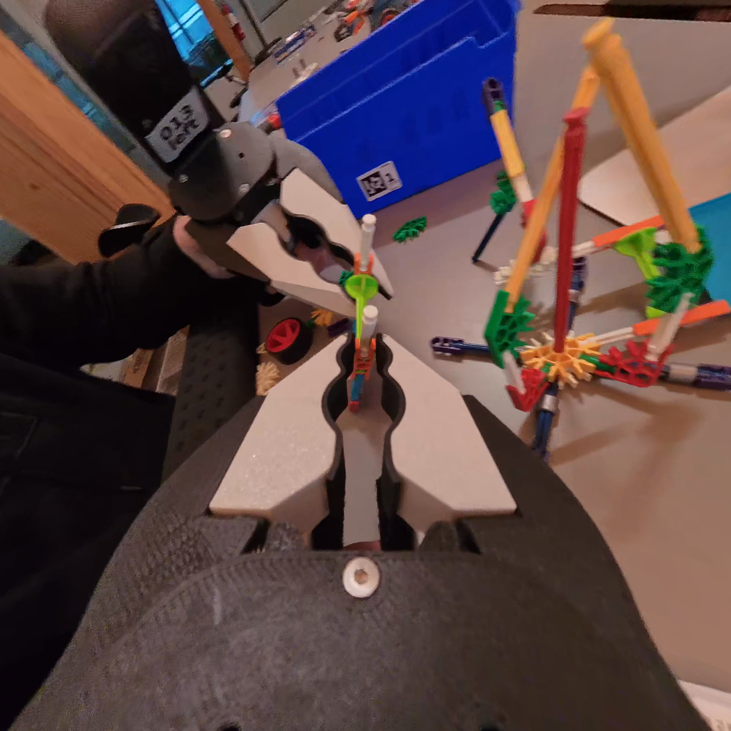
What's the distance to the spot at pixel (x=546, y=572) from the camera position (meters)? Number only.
0.054
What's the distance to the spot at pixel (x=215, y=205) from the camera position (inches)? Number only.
7.6
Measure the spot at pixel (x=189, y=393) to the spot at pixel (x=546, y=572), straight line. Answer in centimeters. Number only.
32.5
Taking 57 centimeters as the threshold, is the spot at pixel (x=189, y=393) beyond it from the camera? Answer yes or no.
No
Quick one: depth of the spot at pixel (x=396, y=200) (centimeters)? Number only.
34.9
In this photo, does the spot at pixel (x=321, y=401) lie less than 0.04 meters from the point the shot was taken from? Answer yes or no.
No
